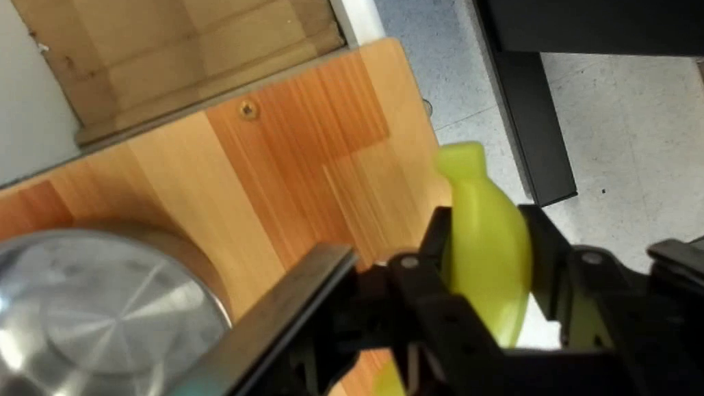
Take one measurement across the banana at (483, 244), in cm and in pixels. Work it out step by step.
Actual size ≈ 2.5 cm
Endpoints: (446, 246), (531, 242)
Size in pixels = √((531 − 446)² + (246 − 242)²) = 85 px
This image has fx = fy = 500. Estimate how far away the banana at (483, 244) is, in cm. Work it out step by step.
Depth = focal length × actual size / size in pixels = 500 × 2.5 / 85 = 14.7 cm
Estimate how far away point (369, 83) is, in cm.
18.5
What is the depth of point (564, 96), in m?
0.827
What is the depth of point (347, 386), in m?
0.100
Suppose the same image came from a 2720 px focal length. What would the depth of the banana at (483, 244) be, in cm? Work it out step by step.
Depth = focal length × actual size / size in pixels = 2720 × 2.5 / 85 = 80.0 cm
